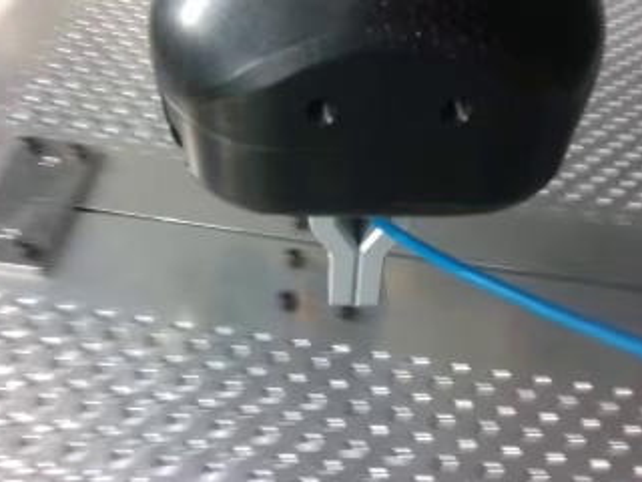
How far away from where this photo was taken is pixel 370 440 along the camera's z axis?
0.275m

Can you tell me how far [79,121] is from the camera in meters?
0.402

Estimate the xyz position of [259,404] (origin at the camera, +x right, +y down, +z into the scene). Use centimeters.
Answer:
(-2.9, 7.6, 28.2)

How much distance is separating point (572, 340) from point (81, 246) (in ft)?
0.881

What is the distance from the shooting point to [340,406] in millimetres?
284

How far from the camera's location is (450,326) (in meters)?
0.320

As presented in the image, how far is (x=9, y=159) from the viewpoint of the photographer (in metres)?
0.366

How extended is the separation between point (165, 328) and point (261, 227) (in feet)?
0.275

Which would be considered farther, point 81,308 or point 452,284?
point 452,284

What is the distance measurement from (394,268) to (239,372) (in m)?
0.107

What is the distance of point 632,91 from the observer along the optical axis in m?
0.483

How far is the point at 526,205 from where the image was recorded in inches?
15.21

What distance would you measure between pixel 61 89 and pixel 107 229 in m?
0.139

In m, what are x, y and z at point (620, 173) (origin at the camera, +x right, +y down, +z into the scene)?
(0.201, -0.045, 0.415)

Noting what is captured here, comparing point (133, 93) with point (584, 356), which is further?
point (133, 93)

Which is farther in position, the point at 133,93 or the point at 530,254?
the point at 133,93

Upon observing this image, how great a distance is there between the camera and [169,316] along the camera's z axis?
309 mm
